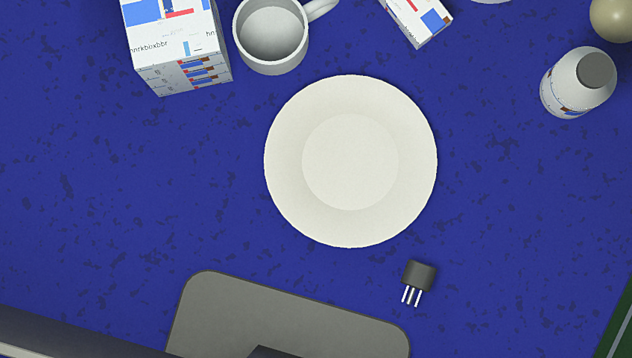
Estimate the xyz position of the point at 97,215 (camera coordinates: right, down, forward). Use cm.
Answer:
(-20.4, 3.4, 161.9)

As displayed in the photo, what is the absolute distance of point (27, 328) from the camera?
1.342 meters

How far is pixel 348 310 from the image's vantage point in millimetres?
1605

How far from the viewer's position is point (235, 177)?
1.621 m

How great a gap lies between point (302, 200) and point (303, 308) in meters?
0.100

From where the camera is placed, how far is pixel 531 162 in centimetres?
162.2

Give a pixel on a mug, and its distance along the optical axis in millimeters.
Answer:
(275, 32), 1625 millimeters

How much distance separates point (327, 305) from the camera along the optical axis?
1604 mm

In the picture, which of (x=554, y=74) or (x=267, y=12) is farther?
(x=267, y=12)

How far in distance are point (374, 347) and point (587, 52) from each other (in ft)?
1.109

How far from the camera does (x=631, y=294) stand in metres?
2.283

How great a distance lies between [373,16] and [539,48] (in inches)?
6.22

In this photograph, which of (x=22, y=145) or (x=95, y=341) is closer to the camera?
(x=95, y=341)

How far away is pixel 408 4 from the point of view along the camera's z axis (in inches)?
62.69

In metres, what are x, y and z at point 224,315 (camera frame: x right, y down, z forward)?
(-0.084, 0.126, 1.604)

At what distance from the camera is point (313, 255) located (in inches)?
63.66

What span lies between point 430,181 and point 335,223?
0.316 feet

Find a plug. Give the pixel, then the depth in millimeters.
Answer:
[417, 279], 1586 millimeters

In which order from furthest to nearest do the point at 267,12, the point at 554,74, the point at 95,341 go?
the point at 267,12 → the point at 554,74 → the point at 95,341
